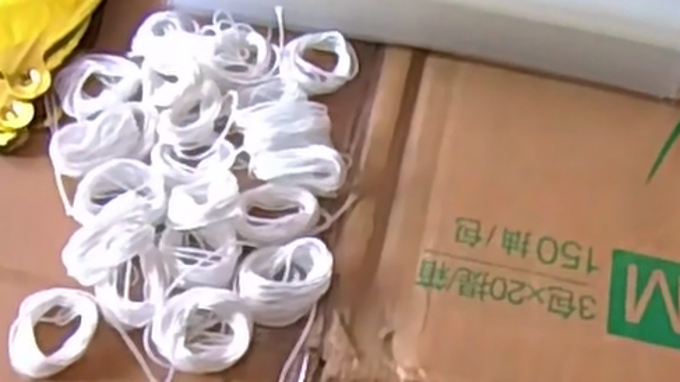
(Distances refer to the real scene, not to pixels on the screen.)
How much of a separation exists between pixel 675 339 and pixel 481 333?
2.55 inches

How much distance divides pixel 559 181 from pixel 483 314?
0.063 m

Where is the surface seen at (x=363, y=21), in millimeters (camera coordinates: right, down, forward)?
(9, -67, 381)

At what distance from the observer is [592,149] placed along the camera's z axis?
0.367 metres

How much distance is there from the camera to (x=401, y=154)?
0.363 m

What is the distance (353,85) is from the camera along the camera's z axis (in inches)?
15.00

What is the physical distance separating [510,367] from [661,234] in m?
0.077

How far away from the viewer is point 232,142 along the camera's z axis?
0.351 m

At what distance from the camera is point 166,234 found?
1.103ft

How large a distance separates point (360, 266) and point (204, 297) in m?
0.055

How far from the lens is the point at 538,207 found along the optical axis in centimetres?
35.1

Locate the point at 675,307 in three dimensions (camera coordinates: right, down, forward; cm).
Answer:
(11.4, 3.9, 33.2)

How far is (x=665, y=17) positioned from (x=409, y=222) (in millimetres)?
126

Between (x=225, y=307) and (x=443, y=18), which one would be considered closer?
(x=225, y=307)

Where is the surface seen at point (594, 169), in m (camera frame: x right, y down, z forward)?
(0.094, -0.008, 0.362)

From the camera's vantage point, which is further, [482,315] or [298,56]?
[298,56]

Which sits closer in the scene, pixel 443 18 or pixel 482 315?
pixel 482 315

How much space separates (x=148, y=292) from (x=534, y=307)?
12.8cm

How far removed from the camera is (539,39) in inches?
14.87

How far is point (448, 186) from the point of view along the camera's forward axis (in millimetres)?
355

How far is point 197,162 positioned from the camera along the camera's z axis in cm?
35.3
